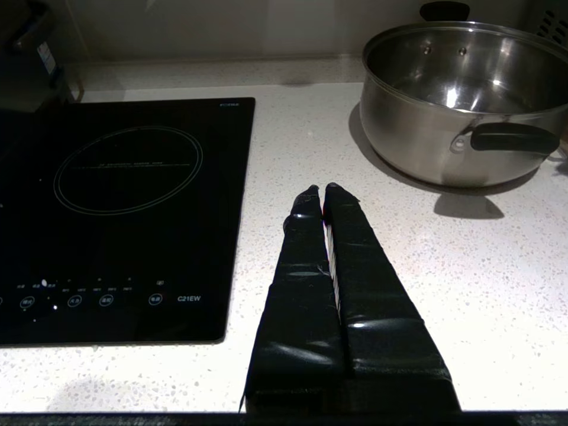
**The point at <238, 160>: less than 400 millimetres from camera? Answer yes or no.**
No

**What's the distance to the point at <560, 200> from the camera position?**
Roughly 429 millimetres

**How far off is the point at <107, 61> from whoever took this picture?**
Roughly 657 millimetres

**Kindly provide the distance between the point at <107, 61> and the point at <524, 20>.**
Roughly 682 millimetres

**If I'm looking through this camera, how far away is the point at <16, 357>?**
Roughly 328 millimetres

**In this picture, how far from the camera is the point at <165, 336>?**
Roughly 332 millimetres

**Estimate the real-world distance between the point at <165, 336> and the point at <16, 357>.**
Roughly 126 millimetres

